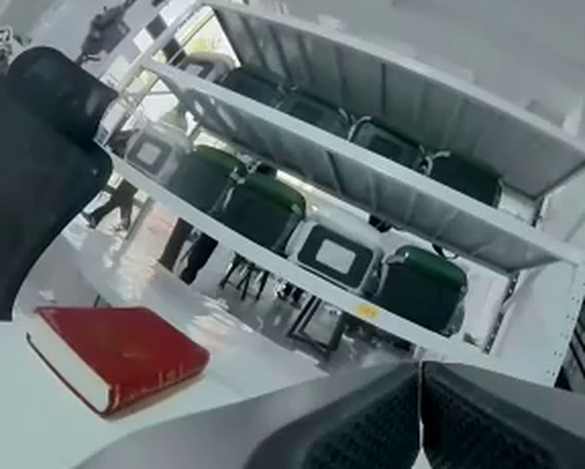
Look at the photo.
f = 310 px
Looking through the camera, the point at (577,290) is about 717 millimetres away.
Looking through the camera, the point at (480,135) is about 1174 millimetres away.
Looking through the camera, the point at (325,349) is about 3573 millimetres away.
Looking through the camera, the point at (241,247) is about 1055 millimetres away.
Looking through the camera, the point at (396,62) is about 1071 millimetres away.
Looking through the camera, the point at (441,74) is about 1010 millimetres away.
